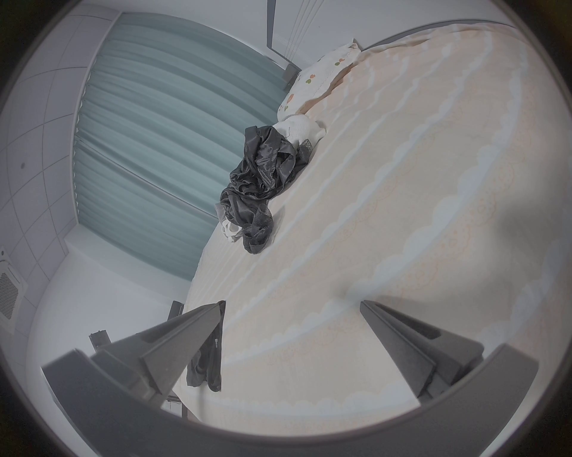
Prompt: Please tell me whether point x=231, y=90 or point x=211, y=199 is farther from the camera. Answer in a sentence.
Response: I'd go with point x=211, y=199.

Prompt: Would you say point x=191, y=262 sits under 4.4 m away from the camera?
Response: yes

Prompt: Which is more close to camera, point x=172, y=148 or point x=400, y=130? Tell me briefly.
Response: Looks like point x=400, y=130.

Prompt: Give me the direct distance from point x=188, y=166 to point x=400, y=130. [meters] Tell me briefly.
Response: ~1.76 m

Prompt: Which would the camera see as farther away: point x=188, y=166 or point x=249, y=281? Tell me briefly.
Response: Point x=188, y=166.

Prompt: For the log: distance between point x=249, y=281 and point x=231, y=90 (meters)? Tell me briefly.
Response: About 1.56 m apart.

